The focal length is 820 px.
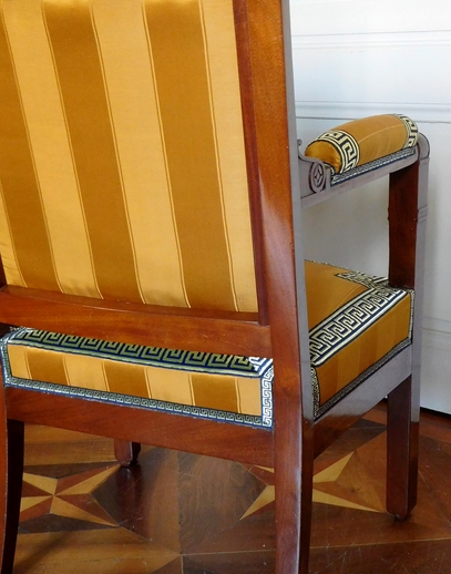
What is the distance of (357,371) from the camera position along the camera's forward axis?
1132 mm

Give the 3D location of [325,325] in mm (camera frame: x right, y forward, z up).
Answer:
(133, 1105, -51)

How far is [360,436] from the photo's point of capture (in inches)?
68.3

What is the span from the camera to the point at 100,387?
1103 mm

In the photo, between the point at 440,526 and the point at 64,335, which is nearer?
the point at 64,335

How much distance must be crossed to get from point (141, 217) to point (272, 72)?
0.23 m

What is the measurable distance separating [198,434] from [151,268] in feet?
0.76

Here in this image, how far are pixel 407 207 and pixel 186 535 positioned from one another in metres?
0.66

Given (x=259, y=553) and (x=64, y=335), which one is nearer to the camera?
(x=64, y=335)

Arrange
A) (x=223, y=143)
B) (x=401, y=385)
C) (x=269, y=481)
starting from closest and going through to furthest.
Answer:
(x=223, y=143)
(x=401, y=385)
(x=269, y=481)

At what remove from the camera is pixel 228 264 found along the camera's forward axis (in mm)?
951

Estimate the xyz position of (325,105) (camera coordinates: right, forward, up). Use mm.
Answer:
(220, 1824, 400)

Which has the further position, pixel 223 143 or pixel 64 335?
pixel 64 335

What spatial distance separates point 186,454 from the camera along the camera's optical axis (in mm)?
1673

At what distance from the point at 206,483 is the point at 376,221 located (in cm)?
69

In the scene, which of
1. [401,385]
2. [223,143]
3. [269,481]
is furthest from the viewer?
[269,481]

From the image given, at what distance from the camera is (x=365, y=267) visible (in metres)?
1.88

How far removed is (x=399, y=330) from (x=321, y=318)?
18cm

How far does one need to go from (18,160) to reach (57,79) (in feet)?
0.43

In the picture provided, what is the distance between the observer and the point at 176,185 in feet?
3.02

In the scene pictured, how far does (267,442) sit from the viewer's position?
3.36 feet

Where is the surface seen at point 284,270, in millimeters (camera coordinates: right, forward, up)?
(66, 925, 18)

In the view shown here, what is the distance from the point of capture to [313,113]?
1854 mm
